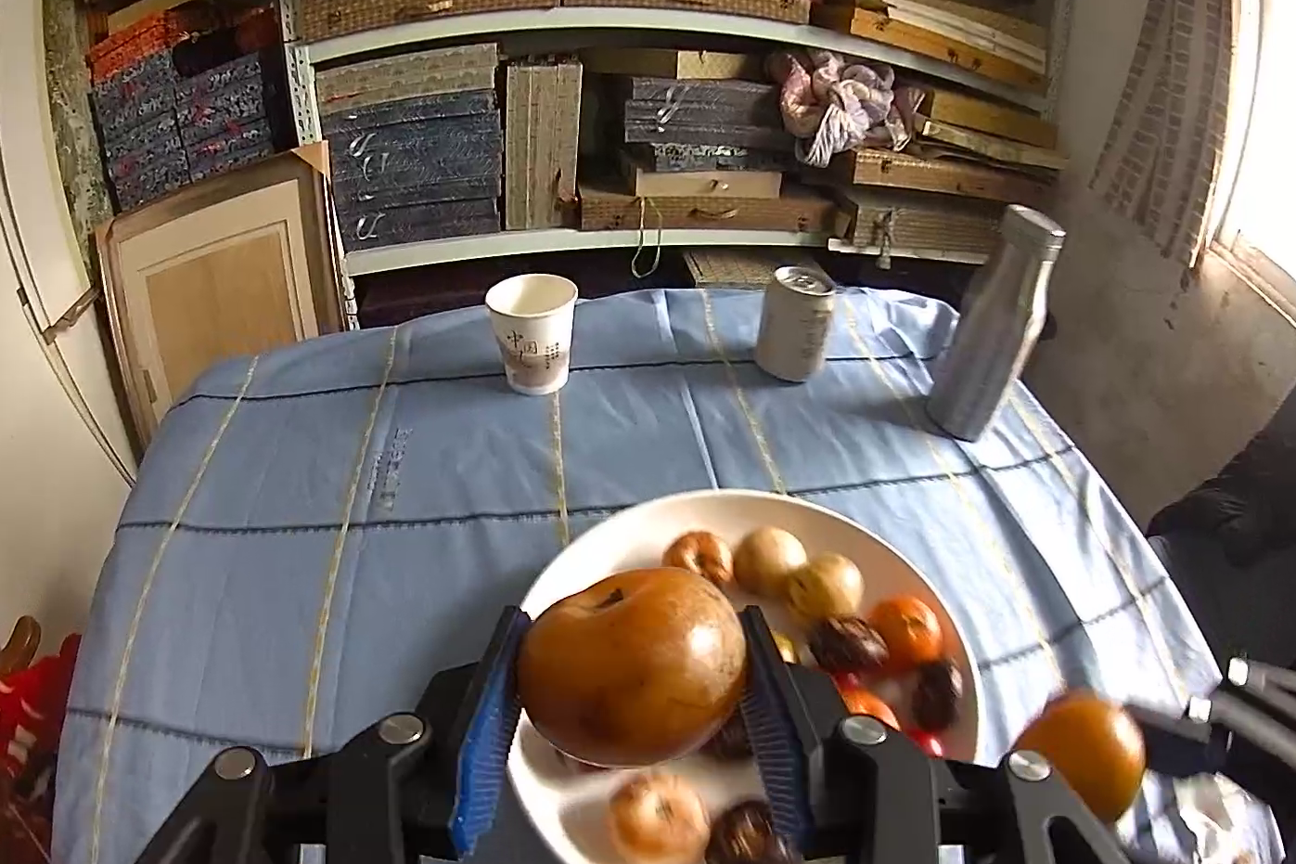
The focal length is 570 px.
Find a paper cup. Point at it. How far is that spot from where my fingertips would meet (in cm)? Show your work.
Where the fingertips would meet: pixel (629, 630), depth ≈ 13.1 cm
Paper cup: pixel (532, 334), depth ≈ 42.1 cm
Ahead = object depth - fingertip depth = 42.1 - 13.1 = 29.0 cm
Right of the fingertips ≈ -7.4 cm
Down from the fingertips ≈ -14.6 cm
Straight-line distance = sqrt(ahead^2 + right^2 + down^2) = sqrt(29.0^2 + (-7.4)^2 + (-14.6)^2) = 33.3 cm
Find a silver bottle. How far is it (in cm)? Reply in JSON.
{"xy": [996, 325], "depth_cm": 38.2}
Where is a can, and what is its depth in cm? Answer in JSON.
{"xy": [794, 325], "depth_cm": 45.3}
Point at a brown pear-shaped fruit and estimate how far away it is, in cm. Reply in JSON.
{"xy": [635, 668], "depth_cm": 9.2}
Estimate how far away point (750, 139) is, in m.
1.102
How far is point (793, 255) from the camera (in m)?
1.335
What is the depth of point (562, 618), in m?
0.102
